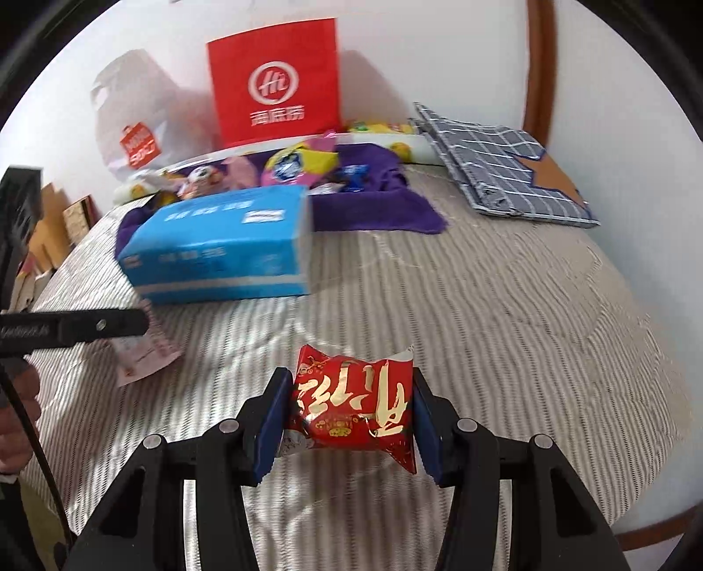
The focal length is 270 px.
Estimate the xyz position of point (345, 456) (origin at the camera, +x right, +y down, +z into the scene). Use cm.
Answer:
(-0.1, 7.7, 12.2)

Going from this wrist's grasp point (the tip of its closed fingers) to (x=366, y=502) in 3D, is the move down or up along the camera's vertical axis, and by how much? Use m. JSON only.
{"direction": "down", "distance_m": 0.059}

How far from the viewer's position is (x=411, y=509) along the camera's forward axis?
101 millimetres

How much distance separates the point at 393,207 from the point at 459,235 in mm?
75

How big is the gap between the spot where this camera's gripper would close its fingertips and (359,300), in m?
0.077

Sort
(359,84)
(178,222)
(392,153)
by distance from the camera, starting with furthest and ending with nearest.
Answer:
(359,84) > (392,153) > (178,222)

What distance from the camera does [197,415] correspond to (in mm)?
133

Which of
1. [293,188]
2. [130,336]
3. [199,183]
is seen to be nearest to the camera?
[130,336]

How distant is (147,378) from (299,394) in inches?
5.24

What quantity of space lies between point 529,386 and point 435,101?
0.595 meters

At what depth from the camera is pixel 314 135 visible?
1.327 ft

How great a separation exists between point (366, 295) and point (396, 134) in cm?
35.6

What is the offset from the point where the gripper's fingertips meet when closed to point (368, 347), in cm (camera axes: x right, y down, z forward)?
(1.2, -1.0, 3.8)

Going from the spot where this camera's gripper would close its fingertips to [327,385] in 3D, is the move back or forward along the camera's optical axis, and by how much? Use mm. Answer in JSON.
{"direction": "back", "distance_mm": 32}

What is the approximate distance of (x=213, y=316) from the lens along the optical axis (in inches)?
7.29

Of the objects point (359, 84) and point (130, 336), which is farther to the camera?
point (359, 84)

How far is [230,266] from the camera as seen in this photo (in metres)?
0.169

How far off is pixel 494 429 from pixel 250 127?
53.6cm

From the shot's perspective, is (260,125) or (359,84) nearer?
(260,125)

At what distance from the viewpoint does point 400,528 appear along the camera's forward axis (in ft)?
0.311

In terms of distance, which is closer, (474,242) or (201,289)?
(201,289)

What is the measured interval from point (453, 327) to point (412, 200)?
0.444 ft

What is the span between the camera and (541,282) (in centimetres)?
20.8

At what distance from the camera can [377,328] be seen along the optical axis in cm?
17.7

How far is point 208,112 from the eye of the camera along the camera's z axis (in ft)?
1.313

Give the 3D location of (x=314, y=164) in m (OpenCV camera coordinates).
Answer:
(-0.034, -0.149, 0.258)

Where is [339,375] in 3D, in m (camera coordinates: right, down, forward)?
(-0.003, 0.027, 0.100)
